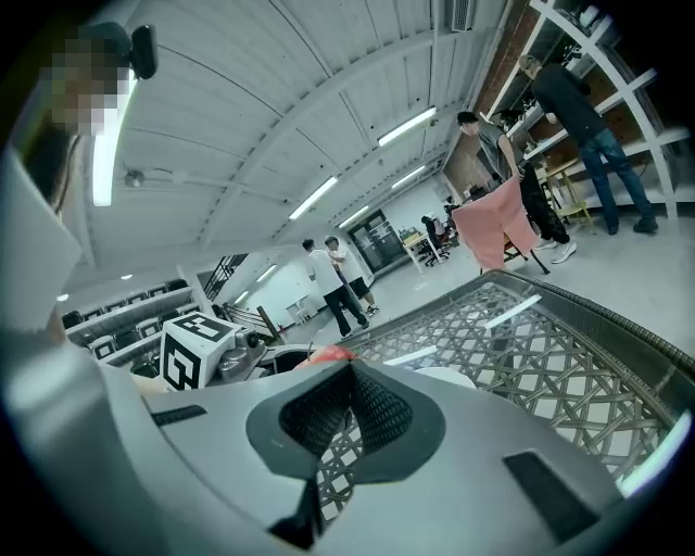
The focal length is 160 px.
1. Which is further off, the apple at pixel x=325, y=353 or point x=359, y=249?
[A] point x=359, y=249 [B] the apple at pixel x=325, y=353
[A] point x=359, y=249
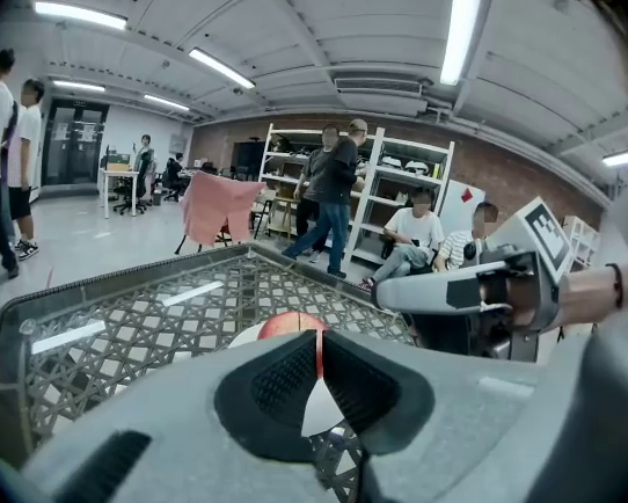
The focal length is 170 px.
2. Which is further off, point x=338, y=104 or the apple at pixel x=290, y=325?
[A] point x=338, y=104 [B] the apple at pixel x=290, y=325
[A] point x=338, y=104
